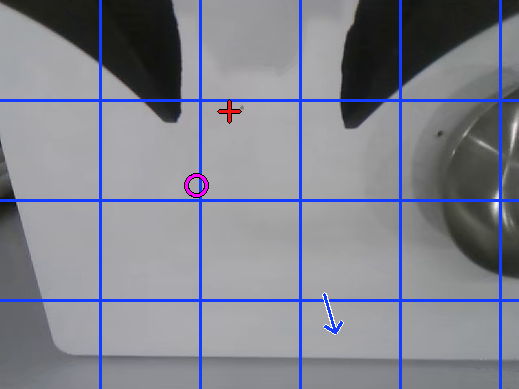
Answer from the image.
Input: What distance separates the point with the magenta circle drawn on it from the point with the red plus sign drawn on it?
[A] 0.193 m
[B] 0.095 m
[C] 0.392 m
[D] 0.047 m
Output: B
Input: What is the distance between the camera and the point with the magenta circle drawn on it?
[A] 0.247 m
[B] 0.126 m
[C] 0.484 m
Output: C
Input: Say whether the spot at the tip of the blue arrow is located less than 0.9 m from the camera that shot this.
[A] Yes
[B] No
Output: A
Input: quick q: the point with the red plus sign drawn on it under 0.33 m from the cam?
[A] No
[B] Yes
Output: A
